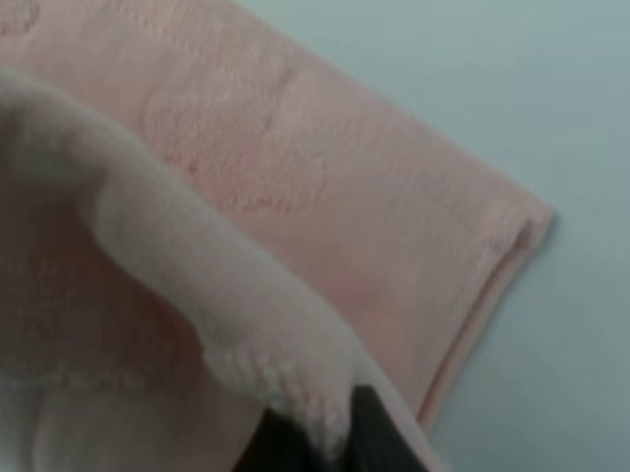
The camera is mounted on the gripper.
Tell me how far into the scene the spot at pixel (475,288) sits, measured from the camera.
~199 millimeters
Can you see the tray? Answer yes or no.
No
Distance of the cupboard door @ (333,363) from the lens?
Cupboard door not found
Find the towel. Give the pixel, then the depth in millimetres.
(308,187), 192 millimeters
